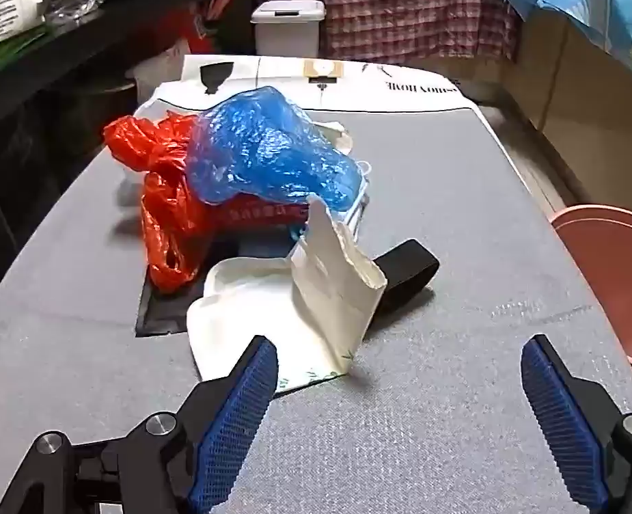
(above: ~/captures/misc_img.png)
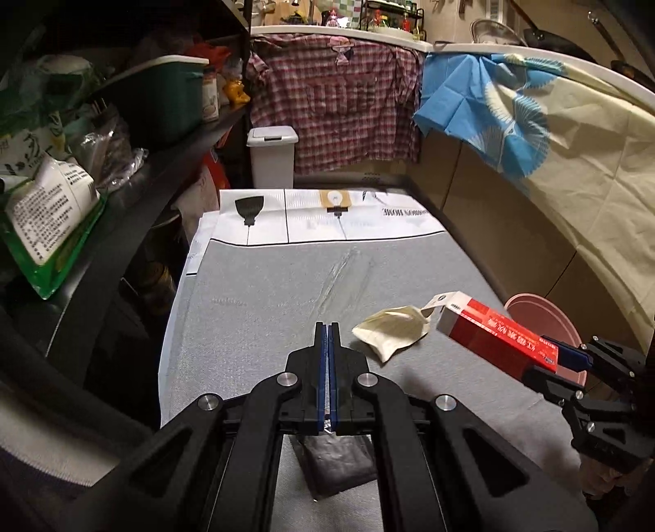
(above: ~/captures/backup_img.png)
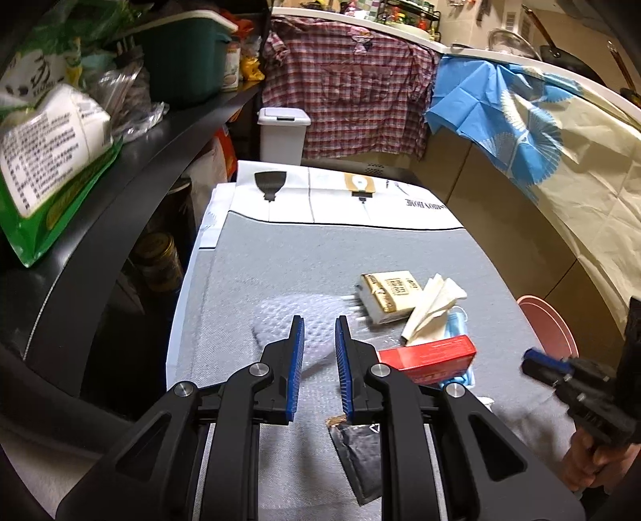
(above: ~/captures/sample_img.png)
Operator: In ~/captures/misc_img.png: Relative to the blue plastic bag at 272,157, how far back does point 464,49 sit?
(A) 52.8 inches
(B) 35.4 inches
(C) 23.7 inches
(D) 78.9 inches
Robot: (B)
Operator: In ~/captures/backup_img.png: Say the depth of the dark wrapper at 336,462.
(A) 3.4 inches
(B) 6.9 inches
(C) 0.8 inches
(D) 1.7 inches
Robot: (B)
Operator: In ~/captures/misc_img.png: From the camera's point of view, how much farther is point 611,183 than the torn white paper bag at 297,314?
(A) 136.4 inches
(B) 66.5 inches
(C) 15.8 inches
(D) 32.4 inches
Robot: (C)
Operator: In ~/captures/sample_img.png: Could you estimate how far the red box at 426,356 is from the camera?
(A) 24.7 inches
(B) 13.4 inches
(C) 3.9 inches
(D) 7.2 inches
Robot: (D)
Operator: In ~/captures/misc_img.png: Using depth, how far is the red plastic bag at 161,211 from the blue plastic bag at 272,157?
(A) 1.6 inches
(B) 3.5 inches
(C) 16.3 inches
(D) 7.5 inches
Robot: (B)
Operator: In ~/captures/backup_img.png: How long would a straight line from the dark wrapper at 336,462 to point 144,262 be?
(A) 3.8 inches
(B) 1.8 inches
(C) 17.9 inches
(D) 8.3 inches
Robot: (C)
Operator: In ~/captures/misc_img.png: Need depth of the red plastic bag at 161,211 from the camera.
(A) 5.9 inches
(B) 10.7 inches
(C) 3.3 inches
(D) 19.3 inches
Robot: (B)
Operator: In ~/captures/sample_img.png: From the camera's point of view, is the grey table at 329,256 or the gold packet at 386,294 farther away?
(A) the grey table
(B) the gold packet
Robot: (A)
